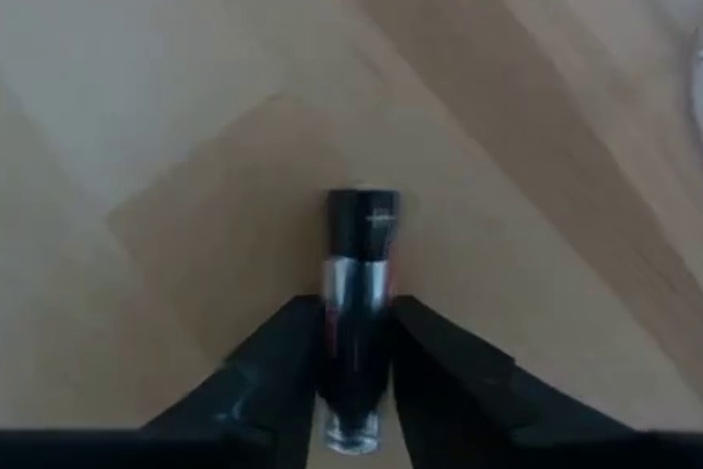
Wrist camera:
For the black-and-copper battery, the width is 11mm.
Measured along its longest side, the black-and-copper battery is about 47mm.
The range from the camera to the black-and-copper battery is 90mm.
